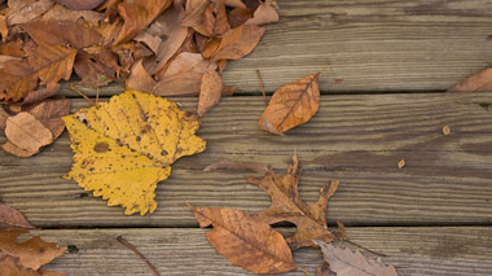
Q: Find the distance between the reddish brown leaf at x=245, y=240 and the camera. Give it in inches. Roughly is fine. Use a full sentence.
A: The camera sees the reddish brown leaf at x=245, y=240 at a depth of 33 in.
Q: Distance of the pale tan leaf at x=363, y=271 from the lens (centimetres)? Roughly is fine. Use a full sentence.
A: The z-distance from the camera to the pale tan leaf at x=363, y=271 is 83 cm.
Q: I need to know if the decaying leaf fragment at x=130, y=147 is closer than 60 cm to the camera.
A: No
